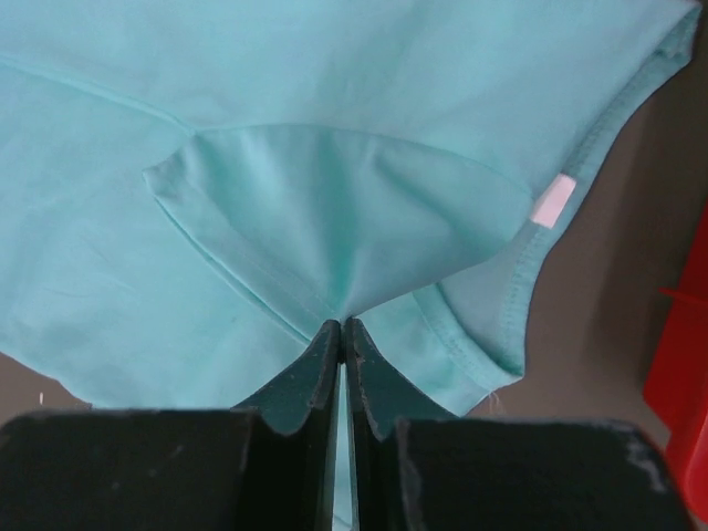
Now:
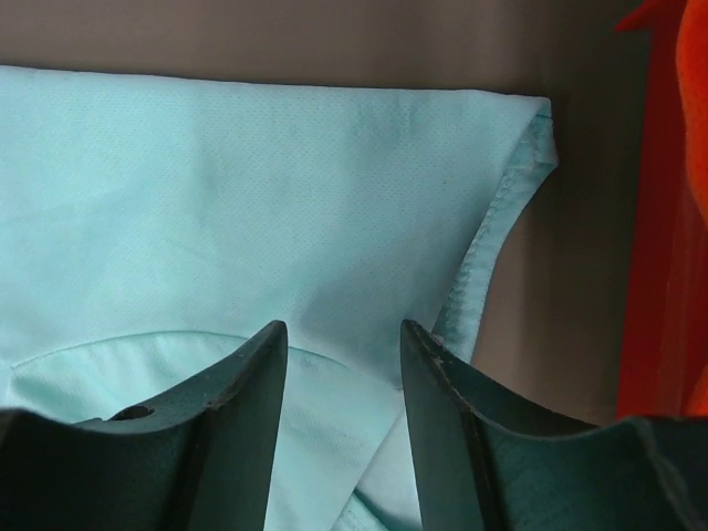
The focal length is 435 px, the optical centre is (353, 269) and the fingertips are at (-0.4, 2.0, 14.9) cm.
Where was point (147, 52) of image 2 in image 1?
out of view
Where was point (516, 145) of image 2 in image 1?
[667, 34]
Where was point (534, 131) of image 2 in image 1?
[684, 26]
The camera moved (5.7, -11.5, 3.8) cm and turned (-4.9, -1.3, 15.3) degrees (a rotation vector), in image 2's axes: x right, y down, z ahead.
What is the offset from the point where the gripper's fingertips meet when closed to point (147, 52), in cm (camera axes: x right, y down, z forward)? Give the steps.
Same point in image 1: out of view, so can't triangulate
Depth by eye ~ 16.3 cm
Right of the camera = (x - centre x) * depth / focal length = (147 - 353) * 16.3 / 435 = -7.7 cm
Down from the camera = (y - centre y) * depth / focal length = (52 - 269) * 16.3 / 435 = -8.1 cm
From the fingertips = (right, down, depth) - fingertips = (-7.7, -8.1, 16.3) - (-0.4, 2.0, 14.9) = (-7.3, -10.1, 1.4) cm
Between the fingers? no
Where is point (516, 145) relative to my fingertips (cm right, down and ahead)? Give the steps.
Same point in image 1: (667, 34)
Lens distortion: small
Without the rotation = (667, 34) rotated by (4.9, 1.3, -15.3) degrees = (618, -104)
Shift in y = -104 - 145 = -249 px
Pixels from centre = -104 - 269 = -373 px
Depth = (focal length * move down - pixels from centre * move ahead) / shift = (435 * (-11.5) - (-373) * 3.8) / (-249) = (-5002.5 - (-1417.4)) / (-249) = -3585.1 / (-249) = 14.4 cm
Right of the camera = (x - centre x) * depth / focal length = (516 - 353) * 14.4 / 435 = 5.4 cm
Down from the camera = (y - centre y) * depth / focal length = (145 - 269) * 14.4 / 435 = -4.1 cm
From the fingertips = (right, down, depth) - fingertips = (5.4, -4.1, 14.4) - (-0.4, 2.0, 14.9) = (5.8, -6.1, -0.5) cm
Between the fingers? no
